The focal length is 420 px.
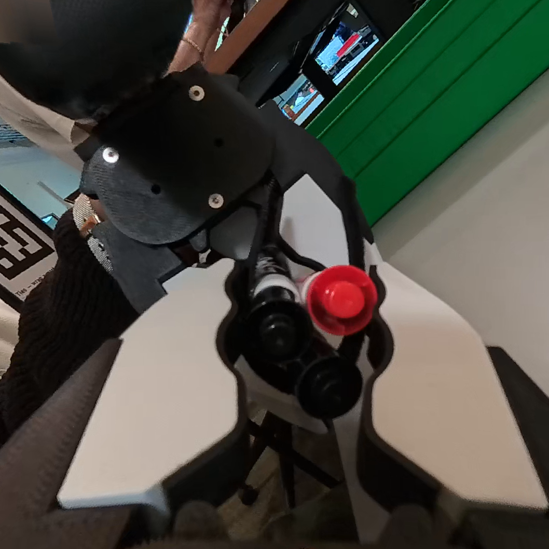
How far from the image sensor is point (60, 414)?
0.078m

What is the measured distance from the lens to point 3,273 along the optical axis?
30.98 inches

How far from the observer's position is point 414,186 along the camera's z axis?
40.1cm

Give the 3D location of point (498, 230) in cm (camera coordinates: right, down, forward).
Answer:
(14.0, -2.6, 24.7)

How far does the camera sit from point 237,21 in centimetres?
90.6

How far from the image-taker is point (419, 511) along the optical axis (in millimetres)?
58

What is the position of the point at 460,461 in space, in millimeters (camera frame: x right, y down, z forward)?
(31, 31, 65)

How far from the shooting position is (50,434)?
0.244ft

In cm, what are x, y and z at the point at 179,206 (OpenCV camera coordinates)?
(-3.5, -2.6, 16.7)

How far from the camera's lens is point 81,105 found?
0.101 m

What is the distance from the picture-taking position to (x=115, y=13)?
8.9cm

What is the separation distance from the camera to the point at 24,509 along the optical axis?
0.063m
